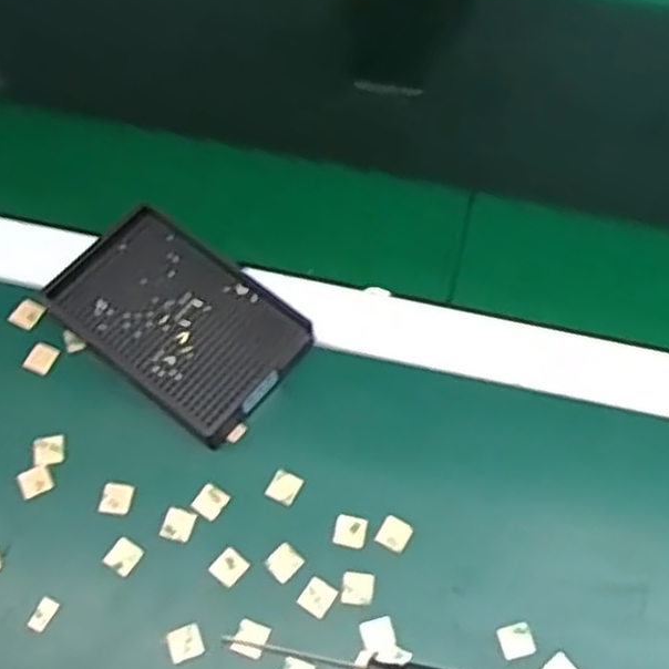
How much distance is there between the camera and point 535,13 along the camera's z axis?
1.14 meters

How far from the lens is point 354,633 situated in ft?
1.39

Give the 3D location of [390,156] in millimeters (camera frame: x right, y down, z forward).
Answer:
(80, -253, 1196)

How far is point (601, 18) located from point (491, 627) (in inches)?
38.36

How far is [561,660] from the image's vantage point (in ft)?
1.37

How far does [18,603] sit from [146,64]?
847 millimetres

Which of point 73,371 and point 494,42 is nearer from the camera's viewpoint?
point 73,371

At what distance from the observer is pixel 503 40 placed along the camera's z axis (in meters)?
1.16

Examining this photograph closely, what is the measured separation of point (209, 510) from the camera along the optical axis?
45.3cm

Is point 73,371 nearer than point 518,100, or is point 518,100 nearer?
point 73,371

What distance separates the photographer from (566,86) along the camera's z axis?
1200mm

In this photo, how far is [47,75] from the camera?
43.81 inches

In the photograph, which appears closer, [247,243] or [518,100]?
[247,243]

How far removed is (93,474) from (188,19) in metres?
0.80

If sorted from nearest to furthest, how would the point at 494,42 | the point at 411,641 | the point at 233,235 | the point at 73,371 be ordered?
the point at 411,641
the point at 73,371
the point at 233,235
the point at 494,42

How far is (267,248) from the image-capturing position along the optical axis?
0.75m

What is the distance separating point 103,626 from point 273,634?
0.285 ft

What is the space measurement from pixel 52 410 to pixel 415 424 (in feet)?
0.68

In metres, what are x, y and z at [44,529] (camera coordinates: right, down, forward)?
(-0.156, 0.105, 0.450)

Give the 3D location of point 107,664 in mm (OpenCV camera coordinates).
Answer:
(-114, 166, 417)

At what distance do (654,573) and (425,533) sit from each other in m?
0.12

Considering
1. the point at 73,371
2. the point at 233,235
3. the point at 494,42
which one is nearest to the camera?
the point at 73,371

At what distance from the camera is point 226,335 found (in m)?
0.48
